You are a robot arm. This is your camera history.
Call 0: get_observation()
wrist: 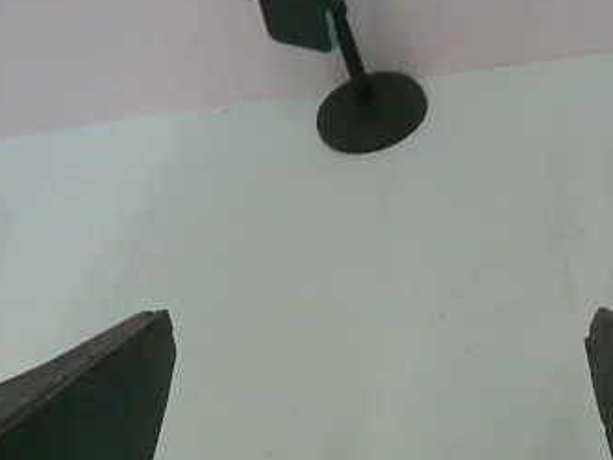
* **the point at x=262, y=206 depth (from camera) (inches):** 26.8
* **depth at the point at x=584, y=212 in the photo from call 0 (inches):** 21.2
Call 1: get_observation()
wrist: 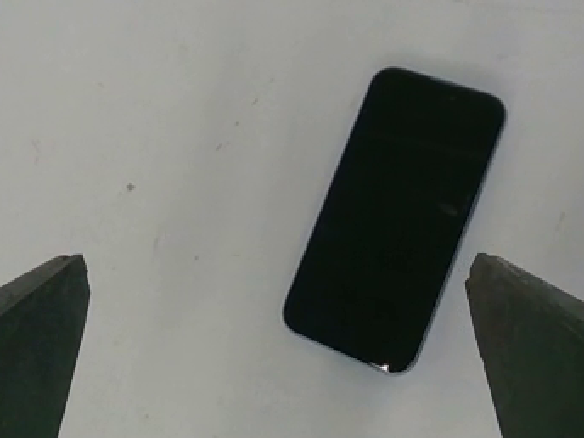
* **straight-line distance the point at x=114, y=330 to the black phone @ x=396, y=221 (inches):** 6.4
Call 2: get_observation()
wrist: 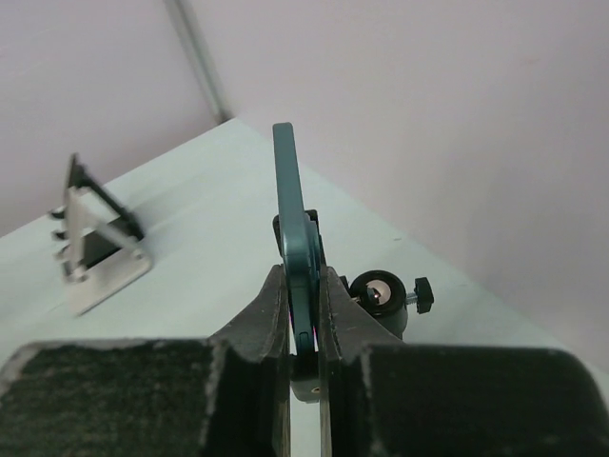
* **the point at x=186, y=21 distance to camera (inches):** 24.8
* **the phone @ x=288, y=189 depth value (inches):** 4.8
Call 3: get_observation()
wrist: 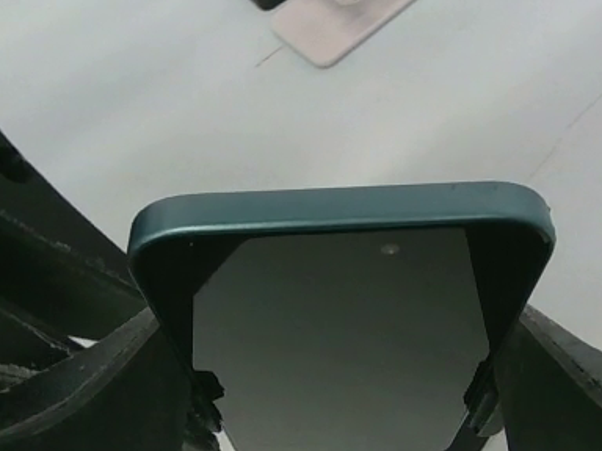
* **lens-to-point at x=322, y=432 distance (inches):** 6.8
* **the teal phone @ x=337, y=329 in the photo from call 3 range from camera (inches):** 4.8
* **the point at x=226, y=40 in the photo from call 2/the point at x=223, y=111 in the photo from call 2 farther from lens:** point at x=223, y=111 in the photo from call 2
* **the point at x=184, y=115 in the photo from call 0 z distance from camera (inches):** 32.9
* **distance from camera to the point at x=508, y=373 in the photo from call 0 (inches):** 18.5
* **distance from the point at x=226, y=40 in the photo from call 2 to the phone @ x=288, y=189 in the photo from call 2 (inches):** 20.9
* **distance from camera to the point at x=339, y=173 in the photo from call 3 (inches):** 15.7
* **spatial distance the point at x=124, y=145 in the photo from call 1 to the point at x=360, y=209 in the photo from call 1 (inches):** 5.7
